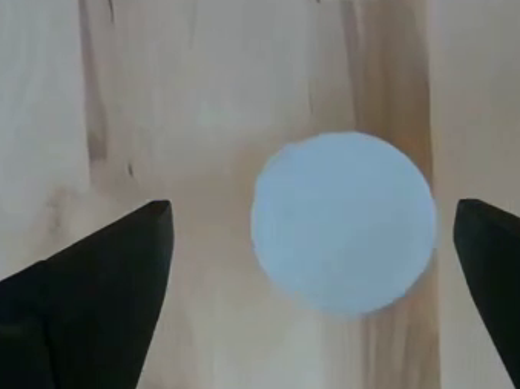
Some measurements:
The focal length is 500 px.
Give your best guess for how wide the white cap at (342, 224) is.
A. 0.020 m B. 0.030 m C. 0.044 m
C
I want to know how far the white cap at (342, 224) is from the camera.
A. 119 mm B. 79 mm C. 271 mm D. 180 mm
A
